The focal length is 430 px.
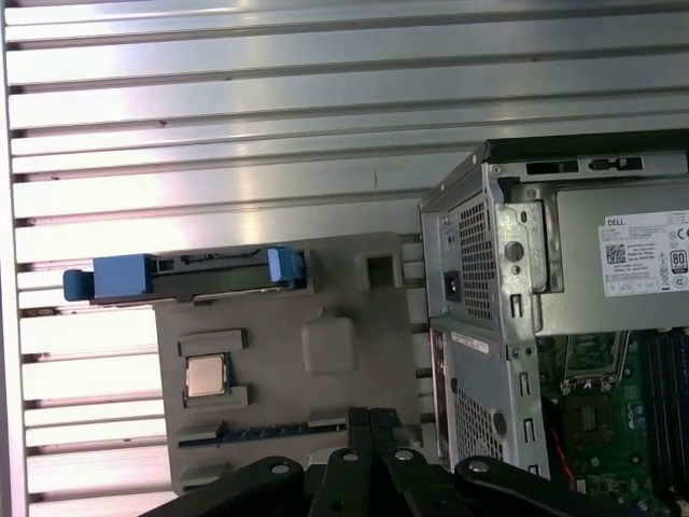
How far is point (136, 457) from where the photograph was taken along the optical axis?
369 millimetres

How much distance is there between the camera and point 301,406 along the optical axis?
14.43 inches

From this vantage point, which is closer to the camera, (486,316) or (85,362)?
(486,316)

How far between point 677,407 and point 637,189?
0.794 feet

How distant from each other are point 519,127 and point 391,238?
0.520 feet

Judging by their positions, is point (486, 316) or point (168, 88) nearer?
point (486, 316)

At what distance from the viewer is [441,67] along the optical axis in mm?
390

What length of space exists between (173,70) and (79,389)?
0.973 feet

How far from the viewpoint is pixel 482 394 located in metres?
0.245

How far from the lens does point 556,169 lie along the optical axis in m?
0.215

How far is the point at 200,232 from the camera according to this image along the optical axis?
37.9 centimetres

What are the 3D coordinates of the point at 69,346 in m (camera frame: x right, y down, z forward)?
(-0.240, 0.073, 0.373)

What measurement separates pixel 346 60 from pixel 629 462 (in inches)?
16.90

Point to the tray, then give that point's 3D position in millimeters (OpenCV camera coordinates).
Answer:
(270,357), at (-61, 80, 367)

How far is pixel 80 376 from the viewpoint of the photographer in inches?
14.63

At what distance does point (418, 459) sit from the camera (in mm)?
115

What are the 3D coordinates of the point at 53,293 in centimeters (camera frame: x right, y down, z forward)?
(-25.5, 2.7, 37.4)

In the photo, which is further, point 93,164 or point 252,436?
point 93,164
